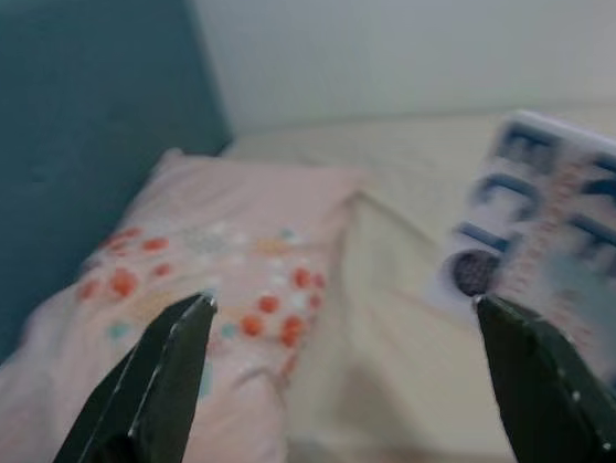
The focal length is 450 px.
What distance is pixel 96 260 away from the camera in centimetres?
60.9

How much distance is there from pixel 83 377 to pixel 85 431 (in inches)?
19.99

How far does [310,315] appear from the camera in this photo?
63.9 centimetres

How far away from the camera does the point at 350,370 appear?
60.6cm

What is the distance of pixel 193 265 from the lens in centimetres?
61.2

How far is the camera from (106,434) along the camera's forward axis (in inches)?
2.62

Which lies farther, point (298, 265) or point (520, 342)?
point (298, 265)

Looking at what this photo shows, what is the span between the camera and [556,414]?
0.07 metres

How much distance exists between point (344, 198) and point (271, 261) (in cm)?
27.7

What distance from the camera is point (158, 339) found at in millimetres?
85

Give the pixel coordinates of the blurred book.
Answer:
(570, 256)

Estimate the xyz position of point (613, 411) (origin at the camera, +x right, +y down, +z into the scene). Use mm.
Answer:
(47, 28, 68)

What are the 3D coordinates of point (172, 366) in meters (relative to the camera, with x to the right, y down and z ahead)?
(-0.025, 0.025, 0.083)

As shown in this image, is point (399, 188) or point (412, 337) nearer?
point (412, 337)

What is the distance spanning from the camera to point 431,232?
802mm

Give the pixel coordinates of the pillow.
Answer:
(188, 292)

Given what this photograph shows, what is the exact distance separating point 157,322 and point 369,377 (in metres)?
0.54

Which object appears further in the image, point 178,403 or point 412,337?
point 412,337

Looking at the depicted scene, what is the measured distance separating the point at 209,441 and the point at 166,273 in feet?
0.72
